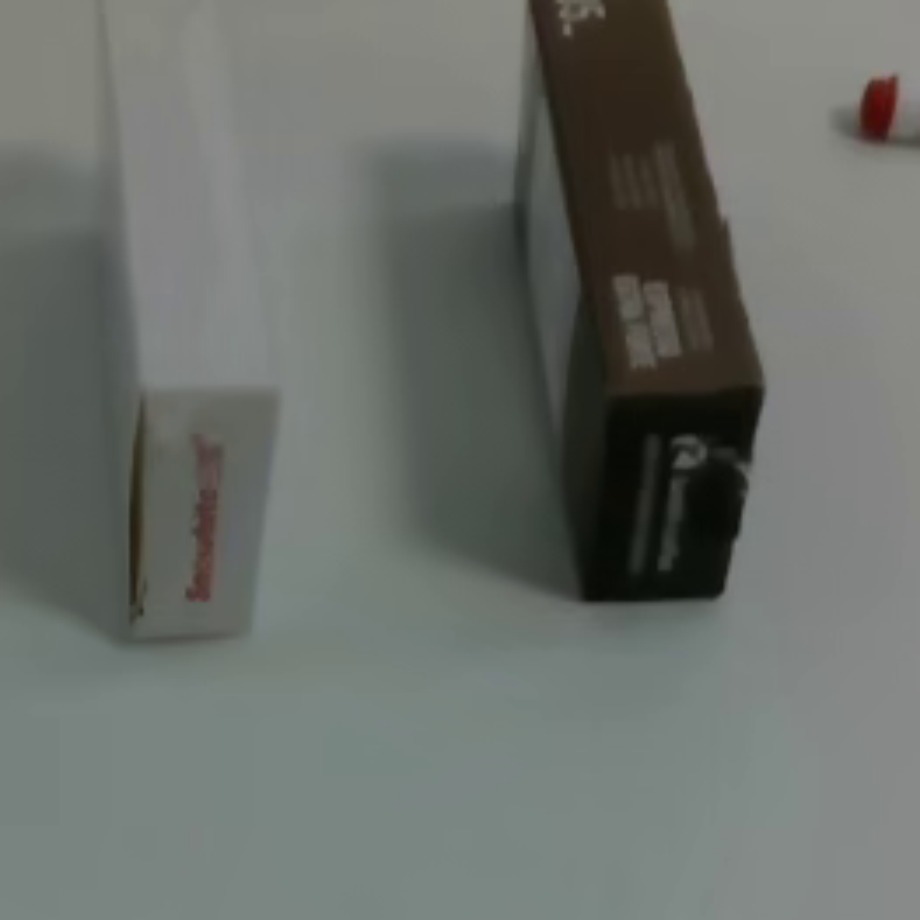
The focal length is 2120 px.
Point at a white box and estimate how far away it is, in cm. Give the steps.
Pixel: (194, 369)
Edge pixels: (113, 301), (260, 297)
Apparent size = √((260 − 113)² + (301 − 297)²) = 147 px
True size ≈ 3.1 cm
Depth = focal length × true size / apparent size = 2120 × 3.1 / 147 = 44.7 cm
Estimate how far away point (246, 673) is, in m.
0.467
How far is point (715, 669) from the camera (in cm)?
46.9
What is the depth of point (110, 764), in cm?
45.1
